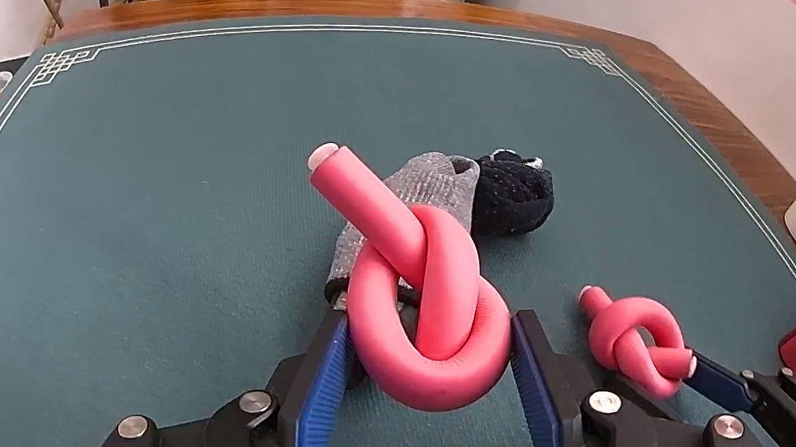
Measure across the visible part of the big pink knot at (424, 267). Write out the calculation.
Physical size: about 3.7 cm
Edges: (348, 287), (477, 254)
Apparent size = sqrt((477 - 348)^2 + (287 - 254)^2) = 133 px
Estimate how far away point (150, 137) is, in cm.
25.2
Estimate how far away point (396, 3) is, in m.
0.510
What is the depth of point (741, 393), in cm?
15.4
